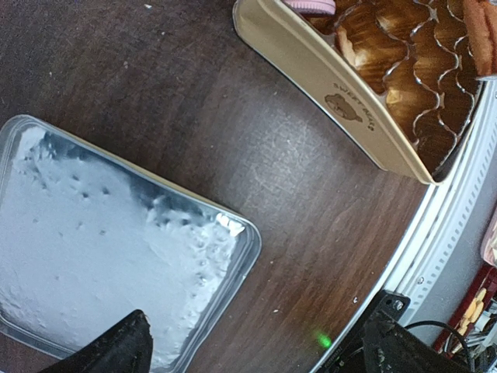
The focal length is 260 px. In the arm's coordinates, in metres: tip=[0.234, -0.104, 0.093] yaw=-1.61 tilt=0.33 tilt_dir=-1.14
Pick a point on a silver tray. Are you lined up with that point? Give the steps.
Silver tray: at (104, 240)
Spot straight below the gripper: (220, 239)
Offset right in the picture: about -0.078 m
Offset up in the picture: about 0.007 m
Picture right, in the arm's axes = (cos(yaw), sin(yaw)) = (cos(-1.61), sin(-1.61)) = (-0.039, -0.999)
Picture up, in the arm's axes = (-sin(yaw), cos(yaw)) = (0.999, -0.039)
Move = offset right * picture right + offset up * picture up = -0.078 * (-0.039, -0.999) + 0.007 * (0.999, -0.039) = (0.010, 0.078) m
Goal = tip + move = (0.234, -0.104) + (0.010, 0.078) = (0.244, -0.026) m
Length of the move = sqrt(0.010^2 + 0.078^2) = 0.079 m
Lined up (within 0.02 m)? 0.079 >= 0.02, so no
